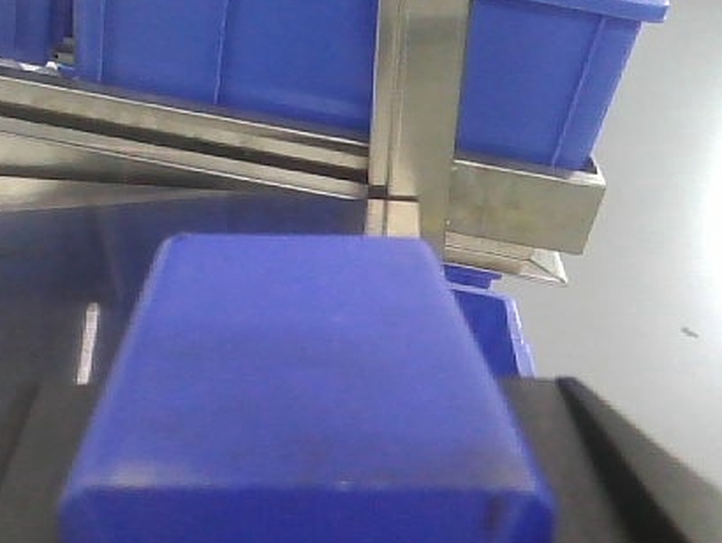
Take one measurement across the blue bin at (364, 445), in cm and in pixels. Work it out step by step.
True size ≈ 3.9 cm
Edge pixels: (81, 445), (523, 445)
Apparent size = 523 − 81 = 442 px
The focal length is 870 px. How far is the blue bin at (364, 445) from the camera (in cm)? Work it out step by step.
Depth = focal length × true size / apparent size = 870 × 3.9 / 442 = 7.7 cm
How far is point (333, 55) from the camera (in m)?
0.708
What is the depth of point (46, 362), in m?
0.492
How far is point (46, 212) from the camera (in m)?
0.653
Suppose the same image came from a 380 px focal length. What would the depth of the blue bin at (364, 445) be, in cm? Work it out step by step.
Depth = focal length × true size / apparent size = 380 × 3.9 / 442 = 3.4 cm
